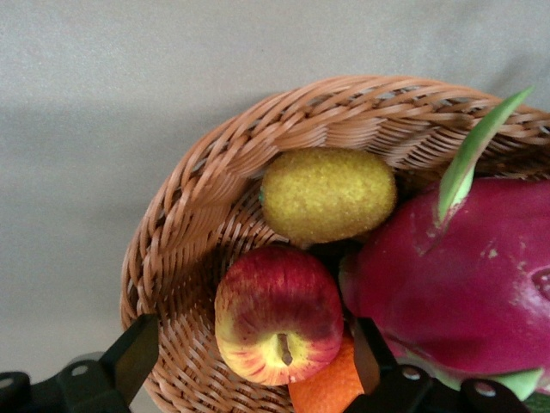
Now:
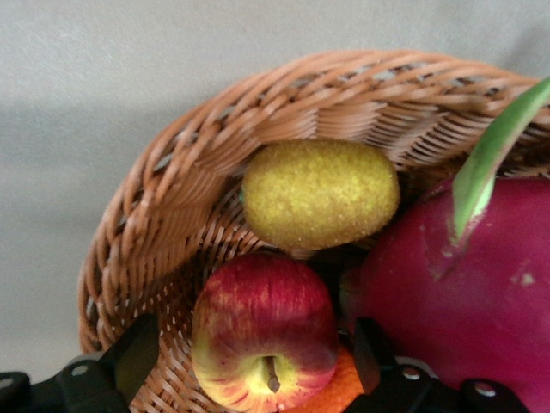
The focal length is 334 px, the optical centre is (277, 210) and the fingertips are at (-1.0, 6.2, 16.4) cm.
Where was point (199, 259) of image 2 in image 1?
[218, 251]
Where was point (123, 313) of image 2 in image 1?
[156, 296]
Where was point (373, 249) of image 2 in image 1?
[370, 239]
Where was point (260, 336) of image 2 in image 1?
[277, 315]
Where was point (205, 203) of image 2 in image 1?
[227, 202]
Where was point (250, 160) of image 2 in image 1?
[269, 165]
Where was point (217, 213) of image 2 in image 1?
[236, 211]
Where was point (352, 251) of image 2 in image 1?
[353, 244]
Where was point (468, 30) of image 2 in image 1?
[459, 52]
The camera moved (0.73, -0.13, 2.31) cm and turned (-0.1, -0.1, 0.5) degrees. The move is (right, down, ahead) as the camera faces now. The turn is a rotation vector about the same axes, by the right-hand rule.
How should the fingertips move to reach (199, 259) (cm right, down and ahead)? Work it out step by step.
Match in image 1: (218, 251)
Lens distortion: small
Without the rotation = (218, 251) rotated by (0.1, 0.1, -0.5) degrees = (219, 251)
Parallax in x = 219 - 199 = 20 px
Pixels from centre = 219 - 277 = -58 px
Depth = (focal length * move right - pixels from centre * move ahead) / parallax = (334 * 0.73 - (-58) * 2.31) / 20 = (243.82 - (-133.98)) / 20 = 377.8 / 20 = 18.9 cm
Right of the camera = (x - centre x) * depth / focal length = (199 - 277) * 18.9 / 334 = -4.4 cm
Down from the camera = (y - centre y) * depth / focal length = (259 - 210) * 18.9 / 334 = 2.8 cm
From the fingertips = (right, down, depth) - fingertips = (-4.4, 2.8, 18.9) - (-1.0, 6.2, 16.4) = (-3.4, -3.4, 2.5) cm
Would the fingertips close on that exact spot? no
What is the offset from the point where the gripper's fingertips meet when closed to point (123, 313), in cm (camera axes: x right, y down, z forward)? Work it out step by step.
Match in image 1: (156, 296)
Lens distortion: small
Without the rotation = (156, 296) rotated by (0.1, 0.1, -0.5) degrees = (157, 296)
Parallax in x = 157 - 123 = 34 px
Pixels from centre = 157 - 277 = -120 px
Depth = (focal length * move right - pixels from centre * move ahead) / parallax = (334 * 0.73 - (-120) * 2.31) / 34 = (243.82 - (-277.2)) / 34 = 521.02 / 34 = 15.3 cm
Right of the camera = (x - centre x) * depth / focal length = (123 - 277) * 15.3 / 334 = -7.1 cm
Down from the camera = (y - centre y) * depth / focal length = (313 - 210) * 15.3 / 334 = 4.7 cm
From the fingertips = (right, down, depth) - fingertips = (-7.1, 4.7, 15.3) - (-1.0, 6.2, 16.4) = (-6.1, -1.5, -1.1) cm
Would the fingertips close on that exact spot? no
